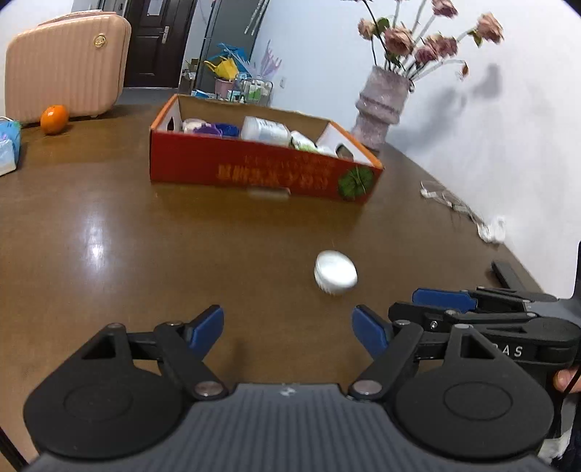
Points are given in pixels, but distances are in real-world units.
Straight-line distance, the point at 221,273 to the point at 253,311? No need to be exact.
~5 cm
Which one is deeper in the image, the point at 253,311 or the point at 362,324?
the point at 253,311
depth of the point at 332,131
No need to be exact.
~53 cm
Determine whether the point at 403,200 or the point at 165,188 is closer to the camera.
the point at 165,188
